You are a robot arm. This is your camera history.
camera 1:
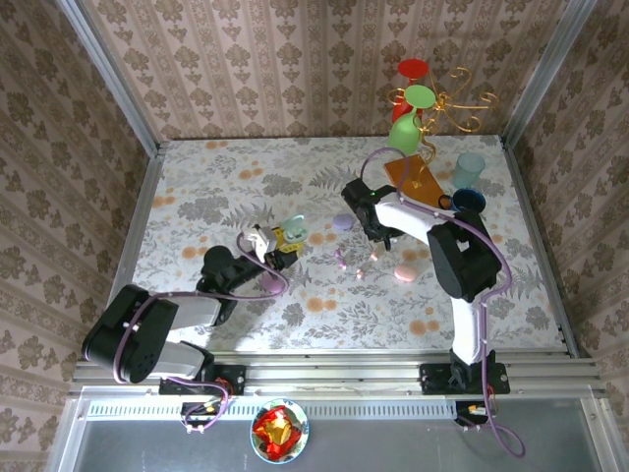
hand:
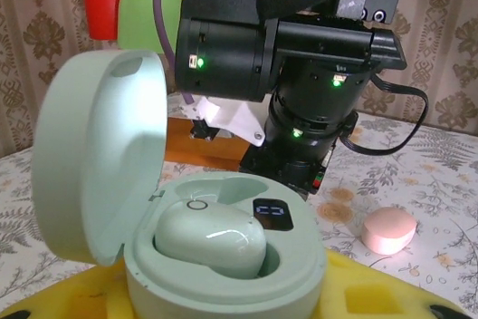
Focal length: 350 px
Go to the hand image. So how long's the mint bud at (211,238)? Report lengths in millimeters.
20 millimetres
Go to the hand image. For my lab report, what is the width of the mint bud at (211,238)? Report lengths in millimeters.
12 millimetres
